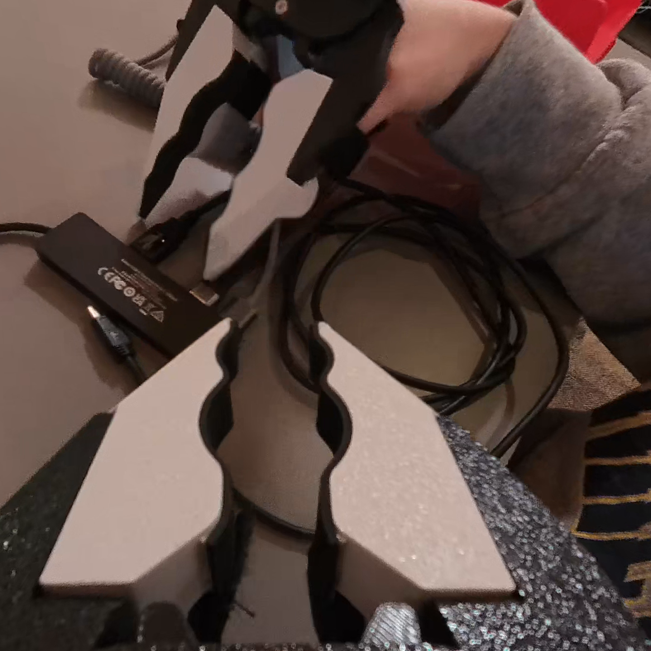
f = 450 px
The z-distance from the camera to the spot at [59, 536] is 6.2 cm.
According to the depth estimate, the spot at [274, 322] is 23.9 cm from the camera.
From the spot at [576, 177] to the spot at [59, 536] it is 29.3 cm.
